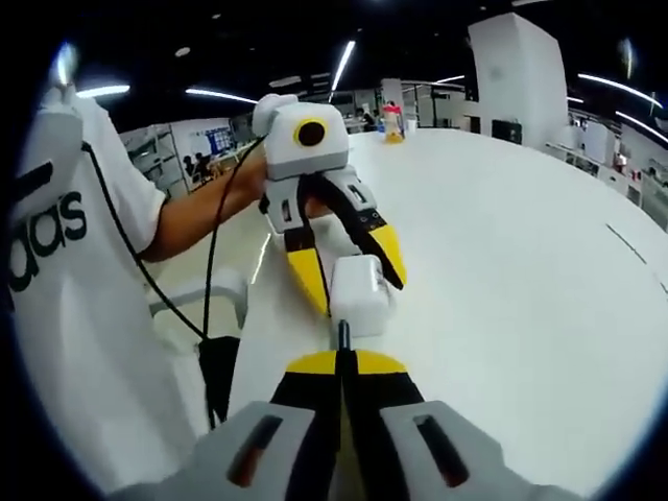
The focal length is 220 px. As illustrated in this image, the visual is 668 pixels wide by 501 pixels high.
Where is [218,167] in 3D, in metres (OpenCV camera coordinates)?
(-3.259, -2.241, 4.627)

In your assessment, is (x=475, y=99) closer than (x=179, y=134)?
Yes

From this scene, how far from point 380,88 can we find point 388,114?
6.527m

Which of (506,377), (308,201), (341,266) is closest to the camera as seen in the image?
(506,377)

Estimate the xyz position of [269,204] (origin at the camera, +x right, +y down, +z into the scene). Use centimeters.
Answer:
(-6.8, -4.6, 18.6)

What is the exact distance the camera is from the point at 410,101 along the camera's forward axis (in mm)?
5760

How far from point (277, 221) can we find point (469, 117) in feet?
13.164

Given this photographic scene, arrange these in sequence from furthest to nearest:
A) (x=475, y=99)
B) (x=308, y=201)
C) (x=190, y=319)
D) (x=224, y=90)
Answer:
1. (x=224, y=90)
2. (x=475, y=99)
3. (x=190, y=319)
4. (x=308, y=201)

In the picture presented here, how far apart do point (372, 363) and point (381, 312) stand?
42 millimetres

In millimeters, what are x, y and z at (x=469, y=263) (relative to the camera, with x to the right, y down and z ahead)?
(115, 8, 183)

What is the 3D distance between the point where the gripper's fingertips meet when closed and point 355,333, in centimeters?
1.3

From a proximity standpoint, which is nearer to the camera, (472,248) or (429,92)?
(472,248)

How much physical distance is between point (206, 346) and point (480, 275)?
0.361 metres

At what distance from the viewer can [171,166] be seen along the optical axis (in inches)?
146.31

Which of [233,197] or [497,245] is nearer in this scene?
[497,245]

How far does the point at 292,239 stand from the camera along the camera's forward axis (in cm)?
17.3

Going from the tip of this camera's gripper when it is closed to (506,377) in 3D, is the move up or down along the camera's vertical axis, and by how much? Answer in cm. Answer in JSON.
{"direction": "down", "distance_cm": 2.0}

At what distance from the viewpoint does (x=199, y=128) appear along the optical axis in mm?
4608

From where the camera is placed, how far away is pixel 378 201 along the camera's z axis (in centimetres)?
32.6

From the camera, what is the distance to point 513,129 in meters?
1.758

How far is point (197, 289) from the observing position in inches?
13.03

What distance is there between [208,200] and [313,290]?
0.762 ft

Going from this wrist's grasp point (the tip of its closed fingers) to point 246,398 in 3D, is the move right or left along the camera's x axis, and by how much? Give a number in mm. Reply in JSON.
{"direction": "left", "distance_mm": 75}

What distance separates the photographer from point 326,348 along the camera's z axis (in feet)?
0.453

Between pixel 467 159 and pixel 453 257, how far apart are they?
50.1cm

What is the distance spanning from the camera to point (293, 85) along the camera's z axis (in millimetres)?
5089

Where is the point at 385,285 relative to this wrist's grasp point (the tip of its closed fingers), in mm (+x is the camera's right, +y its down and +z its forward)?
(15, -35, 17)
